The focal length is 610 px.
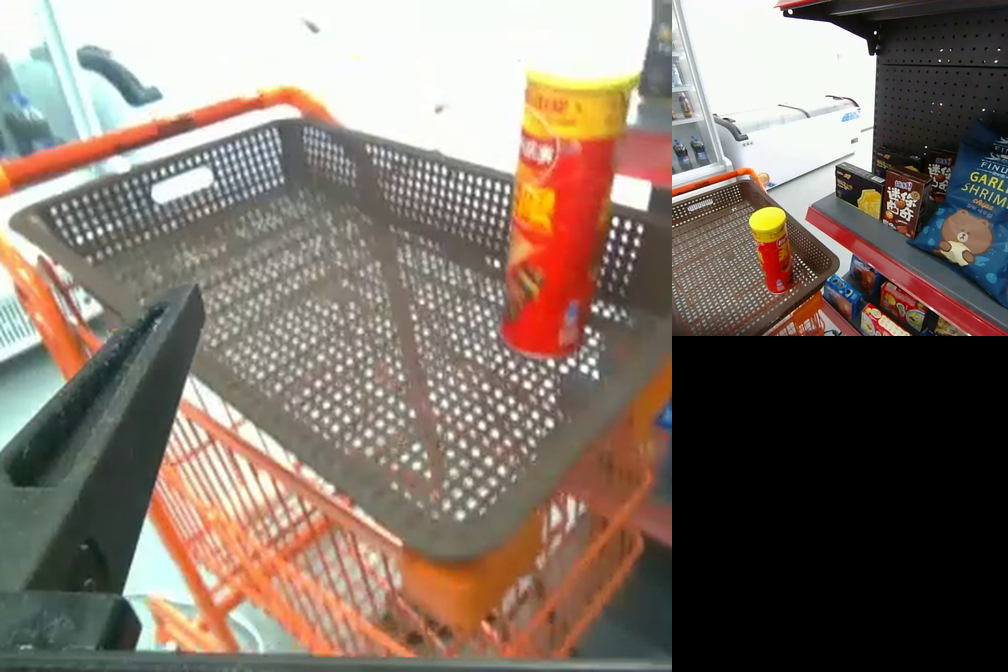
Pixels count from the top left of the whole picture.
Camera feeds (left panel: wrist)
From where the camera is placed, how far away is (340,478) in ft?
0.963

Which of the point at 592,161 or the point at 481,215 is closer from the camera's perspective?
the point at 592,161

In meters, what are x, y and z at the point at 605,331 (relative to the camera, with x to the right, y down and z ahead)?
(0.216, -0.004, 0.472)

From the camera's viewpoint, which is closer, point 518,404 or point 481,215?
point 518,404

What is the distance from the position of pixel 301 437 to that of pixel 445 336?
0.677ft

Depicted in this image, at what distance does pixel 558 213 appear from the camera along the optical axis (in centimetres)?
37.7

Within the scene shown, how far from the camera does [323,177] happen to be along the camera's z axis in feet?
2.348

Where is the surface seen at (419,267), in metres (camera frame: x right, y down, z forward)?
(0.079, -0.064, 0.575)

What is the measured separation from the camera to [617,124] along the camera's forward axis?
13.48 inches

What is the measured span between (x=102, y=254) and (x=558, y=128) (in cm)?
45.3

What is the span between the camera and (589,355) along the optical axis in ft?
1.481

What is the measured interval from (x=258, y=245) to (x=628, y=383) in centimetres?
40.9

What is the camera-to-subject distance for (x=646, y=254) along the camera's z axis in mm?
469

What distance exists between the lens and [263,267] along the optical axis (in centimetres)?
59.5

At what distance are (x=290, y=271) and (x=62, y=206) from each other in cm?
21.9

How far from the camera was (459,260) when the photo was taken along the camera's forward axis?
581mm
